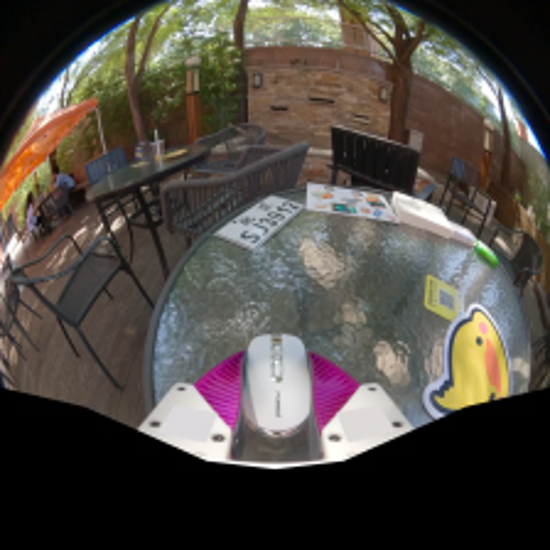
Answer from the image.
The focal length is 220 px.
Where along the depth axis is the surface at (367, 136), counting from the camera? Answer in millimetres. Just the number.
746
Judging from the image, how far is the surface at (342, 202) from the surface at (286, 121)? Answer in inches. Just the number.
146.1
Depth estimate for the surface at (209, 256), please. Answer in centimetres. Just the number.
31.8
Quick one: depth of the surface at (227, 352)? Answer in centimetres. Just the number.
21.1
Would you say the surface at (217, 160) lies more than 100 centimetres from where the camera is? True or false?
True.
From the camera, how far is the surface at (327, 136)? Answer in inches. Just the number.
126.6
